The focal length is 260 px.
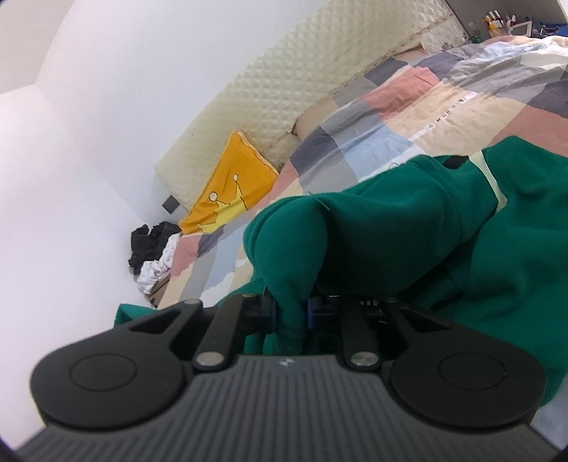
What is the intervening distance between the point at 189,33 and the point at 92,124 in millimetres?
889

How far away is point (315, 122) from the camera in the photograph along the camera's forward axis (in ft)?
3.218

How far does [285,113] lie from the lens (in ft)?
3.678

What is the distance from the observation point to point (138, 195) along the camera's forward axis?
1.560 meters

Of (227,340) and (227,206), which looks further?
(227,206)

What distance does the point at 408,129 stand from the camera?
62.1cm

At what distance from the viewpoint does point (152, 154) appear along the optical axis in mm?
1398

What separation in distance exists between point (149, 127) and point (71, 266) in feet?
3.018

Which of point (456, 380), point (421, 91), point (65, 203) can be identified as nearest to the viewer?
point (456, 380)

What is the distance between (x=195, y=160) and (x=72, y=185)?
2.992ft

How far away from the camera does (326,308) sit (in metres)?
0.093

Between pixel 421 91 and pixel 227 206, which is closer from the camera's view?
pixel 421 91

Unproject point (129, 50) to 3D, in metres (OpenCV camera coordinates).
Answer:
(-0.911, -0.969, 1.068)

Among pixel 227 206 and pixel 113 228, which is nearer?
pixel 227 206

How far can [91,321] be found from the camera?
40.94 inches

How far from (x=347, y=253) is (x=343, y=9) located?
1.206 m

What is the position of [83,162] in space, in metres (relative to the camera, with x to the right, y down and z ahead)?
(-1.436, -0.406, 1.402)

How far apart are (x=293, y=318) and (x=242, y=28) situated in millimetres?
1344

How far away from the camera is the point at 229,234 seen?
0.965 meters

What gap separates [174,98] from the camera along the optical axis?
1.218m

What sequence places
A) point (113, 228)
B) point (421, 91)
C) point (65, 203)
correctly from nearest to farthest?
point (421, 91) → point (65, 203) → point (113, 228)

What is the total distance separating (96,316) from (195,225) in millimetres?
787

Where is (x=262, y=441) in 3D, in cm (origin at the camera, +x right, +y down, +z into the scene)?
(-0.5, 3.8, 3.3)
